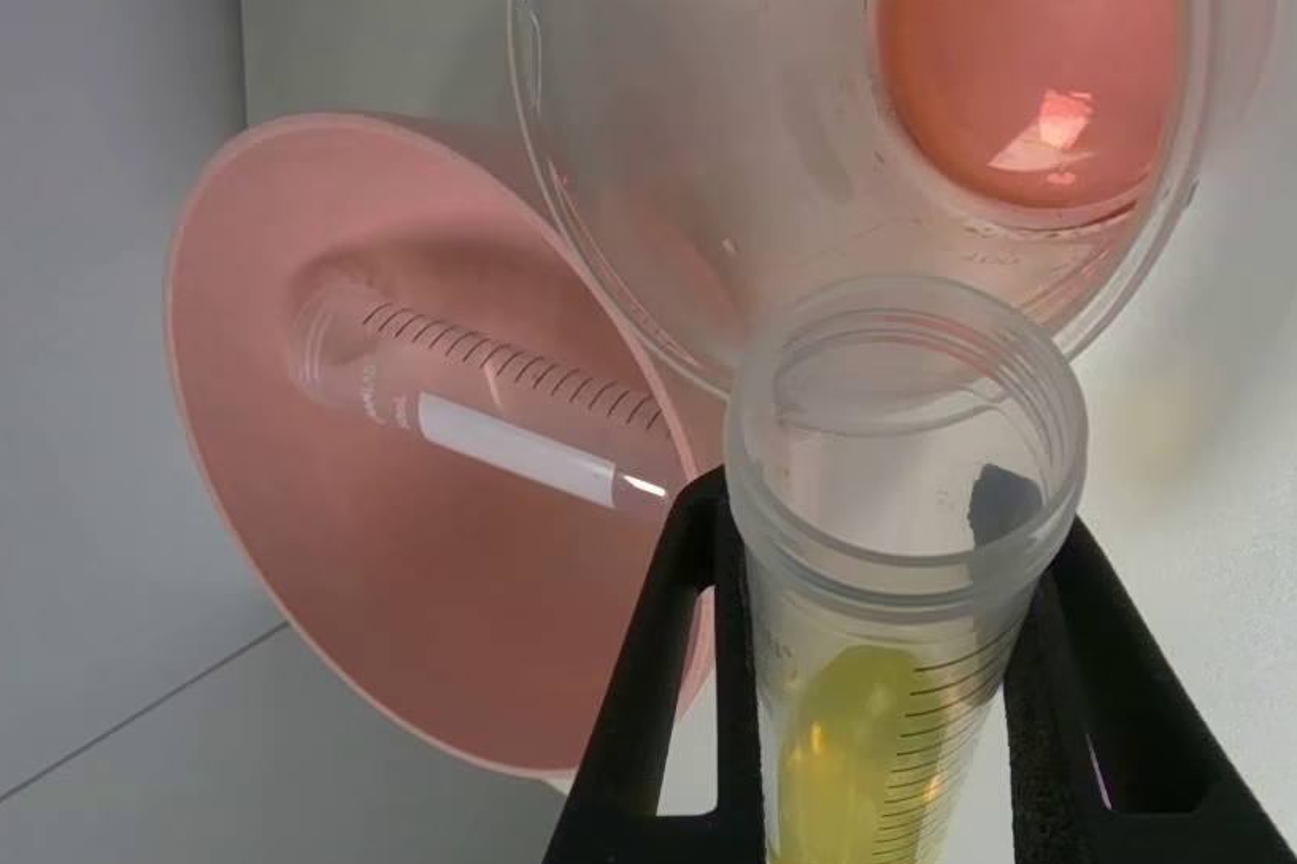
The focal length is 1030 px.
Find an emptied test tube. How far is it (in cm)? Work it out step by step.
Position in the image: (453, 386)
Edges: (468, 454), (509, 346)
Size in the image = √((509 - 468)² + (454 - 346)²) = 116 px
Real size ≈ 2.7 cm
Depth = focal length × real size / size in the image = 1030 × 2.7 / 116 = 24.0 cm
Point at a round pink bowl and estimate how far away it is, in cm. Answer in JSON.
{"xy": [446, 572], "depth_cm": 28.4}
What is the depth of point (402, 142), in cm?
18.5
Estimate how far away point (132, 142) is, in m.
0.273
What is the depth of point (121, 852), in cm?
38.9
